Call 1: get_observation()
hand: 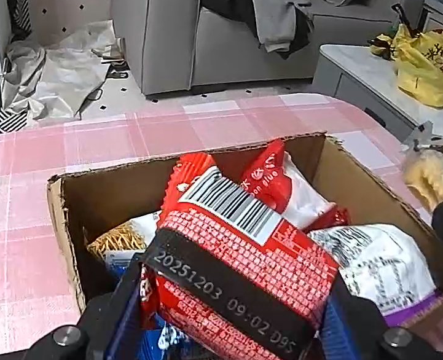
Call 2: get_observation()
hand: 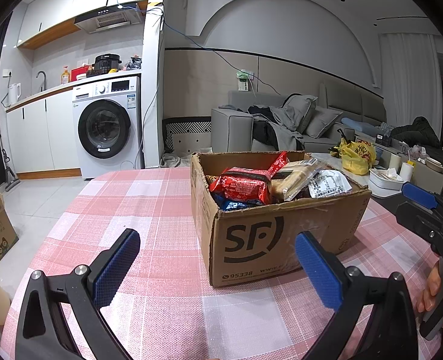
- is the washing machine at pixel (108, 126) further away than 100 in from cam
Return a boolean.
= false
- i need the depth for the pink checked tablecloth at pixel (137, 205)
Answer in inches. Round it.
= 16
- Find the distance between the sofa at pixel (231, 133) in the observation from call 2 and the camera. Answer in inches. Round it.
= 68
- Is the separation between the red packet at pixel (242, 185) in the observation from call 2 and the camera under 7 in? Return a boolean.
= false
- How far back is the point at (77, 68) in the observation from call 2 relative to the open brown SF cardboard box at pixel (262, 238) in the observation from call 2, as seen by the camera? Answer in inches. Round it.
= 56
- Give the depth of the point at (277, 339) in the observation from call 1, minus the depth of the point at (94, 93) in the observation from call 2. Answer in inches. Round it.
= -52
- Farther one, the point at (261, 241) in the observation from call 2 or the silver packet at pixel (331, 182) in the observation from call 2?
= silver packet at pixel (331, 182) in the observation from call 2
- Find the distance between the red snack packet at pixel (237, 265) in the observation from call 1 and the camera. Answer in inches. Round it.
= 5
